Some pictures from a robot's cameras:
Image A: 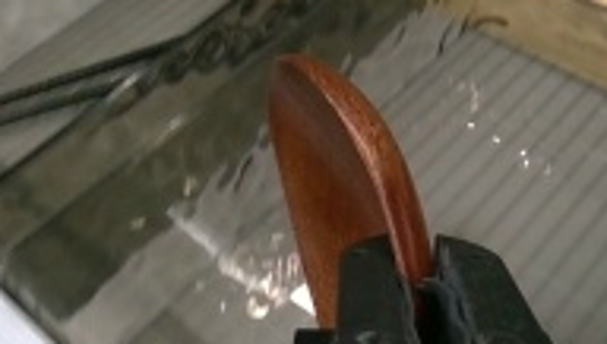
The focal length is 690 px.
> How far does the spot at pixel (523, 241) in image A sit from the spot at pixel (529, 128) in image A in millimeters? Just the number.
62
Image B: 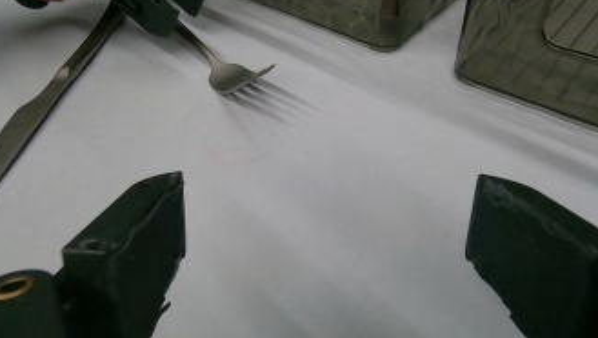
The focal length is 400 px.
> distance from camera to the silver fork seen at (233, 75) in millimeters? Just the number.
222
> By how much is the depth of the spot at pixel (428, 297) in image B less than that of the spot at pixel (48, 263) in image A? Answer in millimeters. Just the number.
89
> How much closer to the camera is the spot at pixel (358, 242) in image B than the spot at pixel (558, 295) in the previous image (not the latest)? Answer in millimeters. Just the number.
102
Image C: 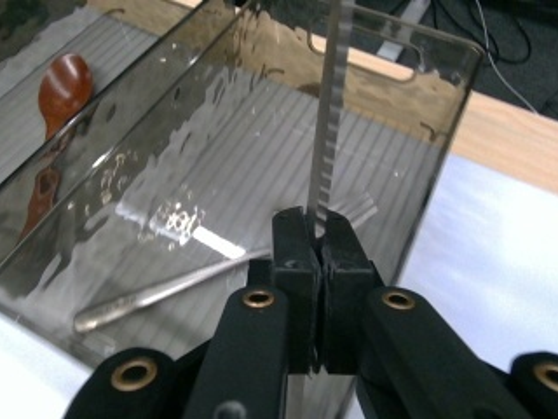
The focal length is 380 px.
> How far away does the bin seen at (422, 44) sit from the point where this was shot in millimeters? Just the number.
250
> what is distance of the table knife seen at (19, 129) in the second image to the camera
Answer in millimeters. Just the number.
211
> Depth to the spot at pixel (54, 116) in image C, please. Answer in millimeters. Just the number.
282
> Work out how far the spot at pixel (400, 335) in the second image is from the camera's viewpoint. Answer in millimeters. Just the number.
122
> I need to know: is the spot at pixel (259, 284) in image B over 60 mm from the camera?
yes
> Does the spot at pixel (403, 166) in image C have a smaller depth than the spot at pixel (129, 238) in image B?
no
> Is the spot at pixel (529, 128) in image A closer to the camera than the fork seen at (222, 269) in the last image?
no
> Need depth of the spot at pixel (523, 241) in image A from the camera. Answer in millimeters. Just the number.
267
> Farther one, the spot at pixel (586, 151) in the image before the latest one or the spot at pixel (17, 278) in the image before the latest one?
spot at pixel (586, 151) in the image before the latest one
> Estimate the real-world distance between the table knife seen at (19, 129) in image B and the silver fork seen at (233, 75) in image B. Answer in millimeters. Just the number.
121
